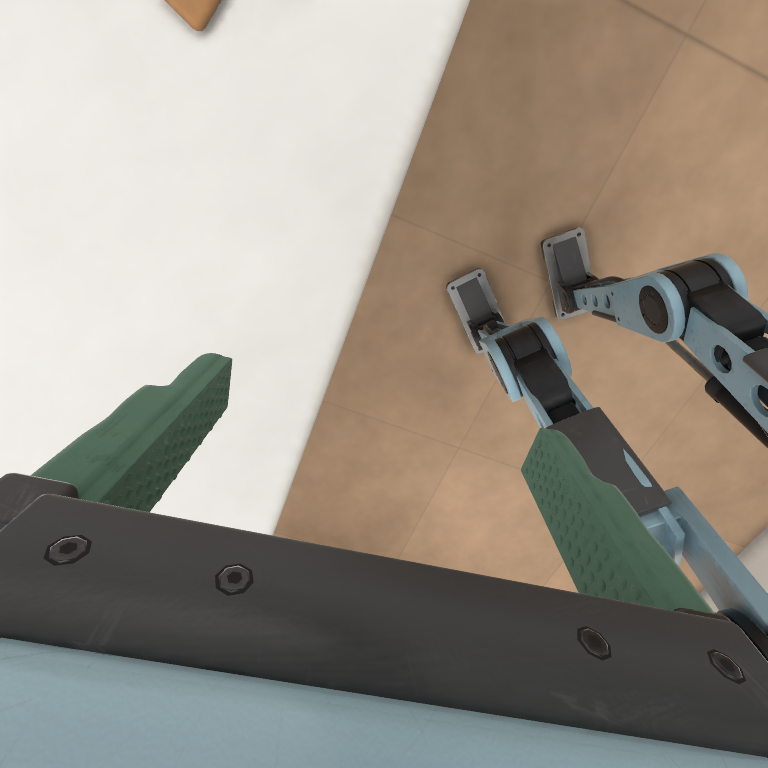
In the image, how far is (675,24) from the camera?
2.600 ft

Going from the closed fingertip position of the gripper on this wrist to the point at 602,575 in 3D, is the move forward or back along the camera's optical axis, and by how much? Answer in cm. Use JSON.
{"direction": "back", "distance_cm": 4.8}

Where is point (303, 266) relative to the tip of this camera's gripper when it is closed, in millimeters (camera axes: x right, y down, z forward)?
(-50, -84, 106)

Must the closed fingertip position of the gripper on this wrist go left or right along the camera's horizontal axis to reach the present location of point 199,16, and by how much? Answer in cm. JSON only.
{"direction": "left", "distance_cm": 8.9}

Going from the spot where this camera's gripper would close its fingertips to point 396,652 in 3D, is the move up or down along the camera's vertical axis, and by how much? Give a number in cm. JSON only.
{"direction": "down", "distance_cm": 2.1}

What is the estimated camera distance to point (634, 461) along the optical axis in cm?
40.5

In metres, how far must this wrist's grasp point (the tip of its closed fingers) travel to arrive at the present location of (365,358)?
0.933

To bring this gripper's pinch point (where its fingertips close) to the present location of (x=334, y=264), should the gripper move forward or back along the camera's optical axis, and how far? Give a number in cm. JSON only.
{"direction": "forward", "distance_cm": 10.6}

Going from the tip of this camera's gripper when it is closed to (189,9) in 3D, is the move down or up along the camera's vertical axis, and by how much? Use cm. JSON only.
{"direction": "up", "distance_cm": 19.1}

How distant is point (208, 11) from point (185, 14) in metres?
0.011

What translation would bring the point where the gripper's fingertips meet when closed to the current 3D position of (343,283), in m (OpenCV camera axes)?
(-0.026, -0.075, 0.110)

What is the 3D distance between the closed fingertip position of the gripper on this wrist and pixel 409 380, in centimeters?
95.6

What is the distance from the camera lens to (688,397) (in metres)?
1.115

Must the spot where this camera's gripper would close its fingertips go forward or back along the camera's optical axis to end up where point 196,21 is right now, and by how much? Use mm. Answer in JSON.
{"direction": "forward", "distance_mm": 51}

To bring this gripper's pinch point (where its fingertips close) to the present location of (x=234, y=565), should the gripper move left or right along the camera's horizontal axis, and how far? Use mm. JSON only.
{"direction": "left", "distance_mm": 20}

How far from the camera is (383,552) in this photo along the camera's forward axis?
136.0 centimetres

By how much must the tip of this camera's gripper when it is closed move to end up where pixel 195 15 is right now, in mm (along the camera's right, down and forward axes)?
(-91, -189, 50)

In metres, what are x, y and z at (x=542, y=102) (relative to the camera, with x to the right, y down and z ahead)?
(0.319, -0.566, 0.846)
